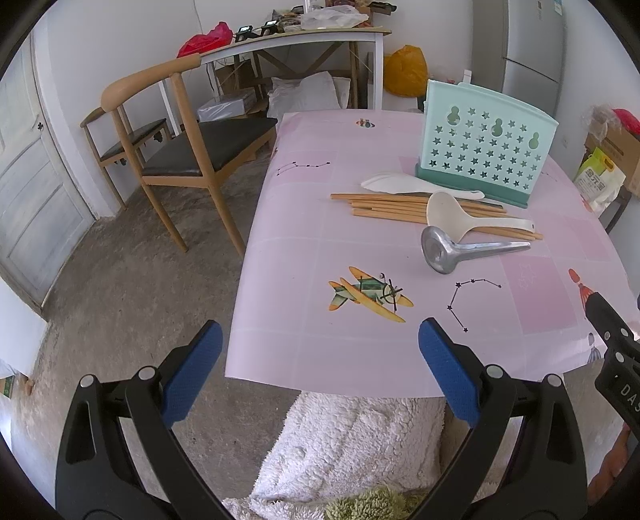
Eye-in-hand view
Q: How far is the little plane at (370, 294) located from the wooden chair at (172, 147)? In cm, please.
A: 81.4 cm.
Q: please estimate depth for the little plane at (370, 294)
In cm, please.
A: 20.5 cm.
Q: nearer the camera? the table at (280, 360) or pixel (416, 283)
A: The table at (280, 360).
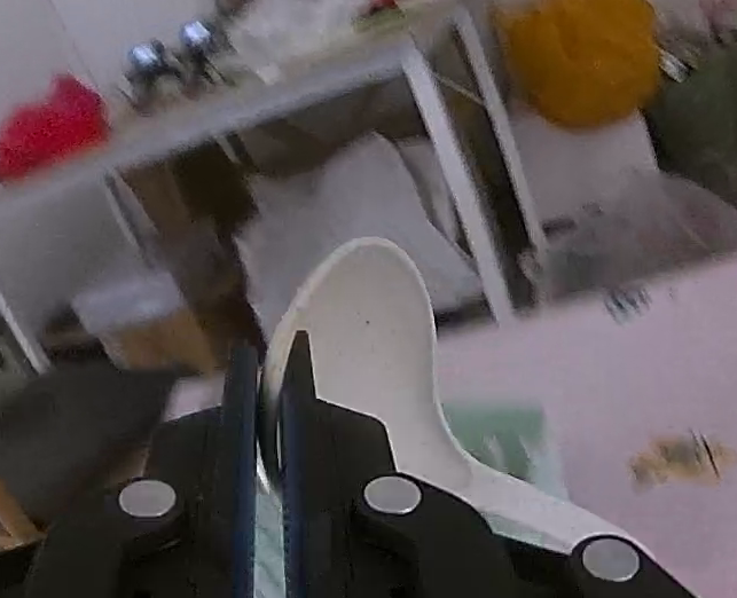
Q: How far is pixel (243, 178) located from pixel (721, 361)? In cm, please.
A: 206.0 cm.
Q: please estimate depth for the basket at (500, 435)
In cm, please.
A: 30.7 cm.
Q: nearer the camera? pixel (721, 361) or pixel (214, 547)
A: Pixel (214, 547).
